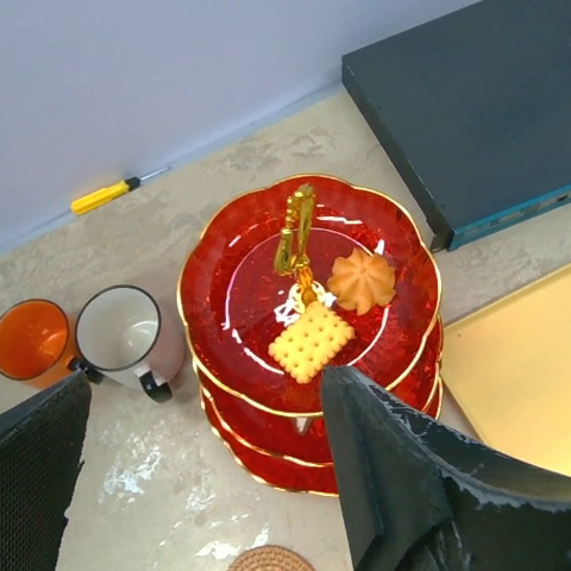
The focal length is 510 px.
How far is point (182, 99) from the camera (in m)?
0.638
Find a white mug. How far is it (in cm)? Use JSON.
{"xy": [130, 342], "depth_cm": 54.9}
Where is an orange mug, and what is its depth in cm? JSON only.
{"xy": [31, 344], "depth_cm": 56.9}
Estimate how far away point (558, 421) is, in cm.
47.6
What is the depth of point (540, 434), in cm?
47.4
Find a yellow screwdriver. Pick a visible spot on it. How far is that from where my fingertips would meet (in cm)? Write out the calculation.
Where the fingertips would meet: at (213, 377), depth: about 14.8 cm
Yellow screwdriver: at (108, 193), depth: about 68.3 cm
Forward = object depth - fingertip depth = 68.3 - 14.8 = 53.5 cm
Right of the fingertips: about -16.9 cm
Down from the fingertips: about -15.5 cm
Distance = sqrt(forward^2 + right^2 + down^2) = sqrt(53.5^2 + (-16.9)^2 + (-15.5)^2) = 58.2 cm
